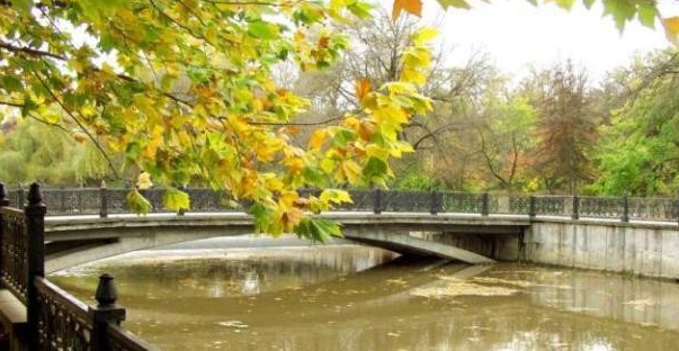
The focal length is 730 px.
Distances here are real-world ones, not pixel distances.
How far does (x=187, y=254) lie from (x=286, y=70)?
42.4 ft

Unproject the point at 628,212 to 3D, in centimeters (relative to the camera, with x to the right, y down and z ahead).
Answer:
(840, 106, 2118)

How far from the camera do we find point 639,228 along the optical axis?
2057 cm

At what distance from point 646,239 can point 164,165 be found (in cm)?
1878

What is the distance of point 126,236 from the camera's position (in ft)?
59.2

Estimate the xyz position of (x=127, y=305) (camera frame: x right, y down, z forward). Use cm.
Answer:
(-472, 290, 1628)

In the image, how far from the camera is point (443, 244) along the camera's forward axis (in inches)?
922

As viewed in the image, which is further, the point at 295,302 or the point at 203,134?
the point at 295,302

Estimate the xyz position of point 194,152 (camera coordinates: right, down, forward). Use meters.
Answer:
(-0.85, -0.14, 4.28)

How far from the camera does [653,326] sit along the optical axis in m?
15.0

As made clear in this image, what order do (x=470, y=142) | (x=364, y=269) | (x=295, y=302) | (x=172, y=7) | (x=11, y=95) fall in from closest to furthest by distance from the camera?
(x=172, y=7) < (x=11, y=95) < (x=295, y=302) < (x=364, y=269) < (x=470, y=142)

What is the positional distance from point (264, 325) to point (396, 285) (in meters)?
6.40

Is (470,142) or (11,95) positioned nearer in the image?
(11,95)

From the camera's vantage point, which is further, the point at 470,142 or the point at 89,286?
the point at 470,142

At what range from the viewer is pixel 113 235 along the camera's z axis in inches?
694

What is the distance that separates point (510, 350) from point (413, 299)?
522cm

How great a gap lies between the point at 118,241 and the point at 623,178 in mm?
18064

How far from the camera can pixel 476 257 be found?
24.2 meters

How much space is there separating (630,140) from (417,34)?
82.3 feet

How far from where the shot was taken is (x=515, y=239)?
958 inches

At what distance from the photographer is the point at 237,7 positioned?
4054 millimetres

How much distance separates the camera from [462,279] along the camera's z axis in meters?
20.9

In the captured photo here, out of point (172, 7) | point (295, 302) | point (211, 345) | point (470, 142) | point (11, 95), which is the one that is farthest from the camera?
point (470, 142)
